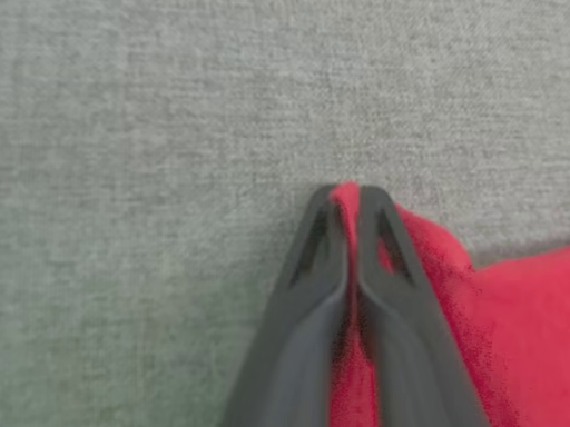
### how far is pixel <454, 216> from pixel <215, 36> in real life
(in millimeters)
62 millimeters

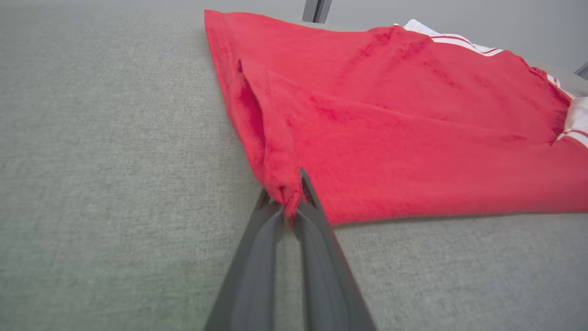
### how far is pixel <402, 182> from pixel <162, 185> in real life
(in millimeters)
137 millimeters

